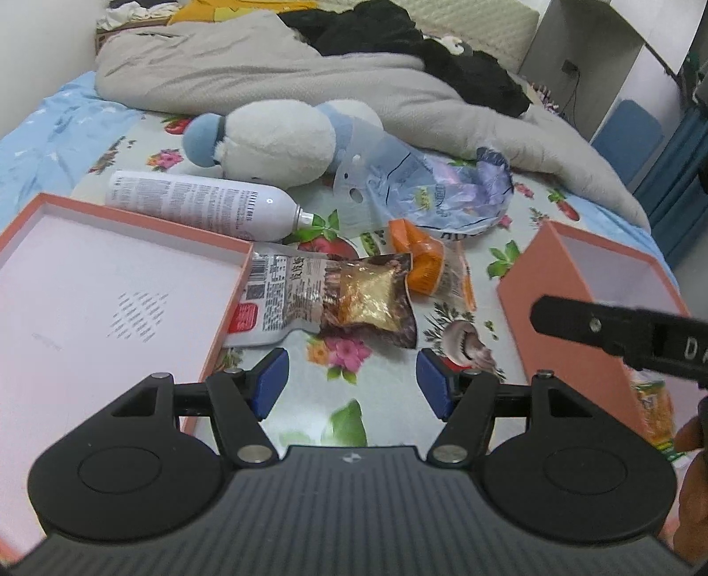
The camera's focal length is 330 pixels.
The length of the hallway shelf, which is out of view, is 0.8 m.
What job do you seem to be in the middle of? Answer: Perhaps sorting items into boxes
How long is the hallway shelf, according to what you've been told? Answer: 0.8 m
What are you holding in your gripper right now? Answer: Nothing, it's empty
I need to know which is nearer the camera, point (455, 140) or the orange packet at (424, 263). Answer: the orange packet at (424, 263)
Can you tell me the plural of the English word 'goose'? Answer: Geese
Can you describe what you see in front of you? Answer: A black gripper is open over a floral-patterned cloth with snack packets, a white can, a plush-looking item and clear plastic on it, between two pinkish-orange boxes, with rumpled bedding behind.
